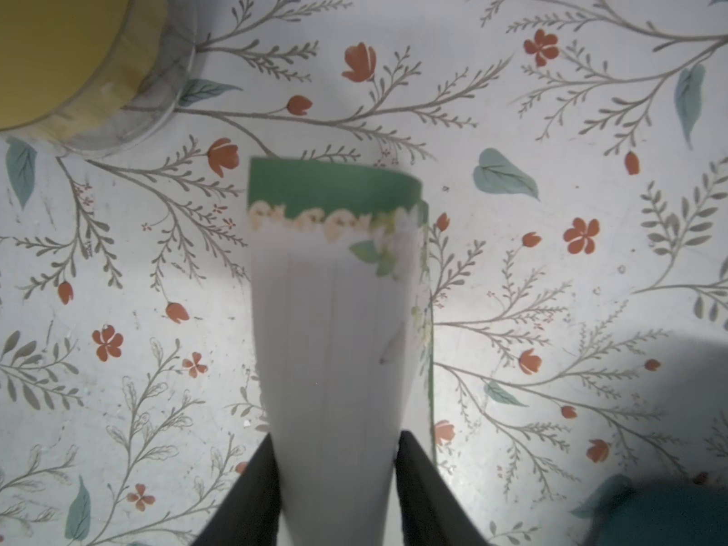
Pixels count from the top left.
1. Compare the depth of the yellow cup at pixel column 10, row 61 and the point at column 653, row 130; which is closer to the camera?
The yellow cup at pixel column 10, row 61 sits closer.
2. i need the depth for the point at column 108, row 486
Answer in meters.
It's roughly 0.149 meters from the lens.
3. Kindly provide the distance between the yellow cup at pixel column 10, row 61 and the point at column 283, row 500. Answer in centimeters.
About 13.0 centimeters apart.
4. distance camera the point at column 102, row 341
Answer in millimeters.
142 millimeters.
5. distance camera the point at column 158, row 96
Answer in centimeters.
It's about 12.2 centimeters away.
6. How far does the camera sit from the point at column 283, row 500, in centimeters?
8.0 centimeters.
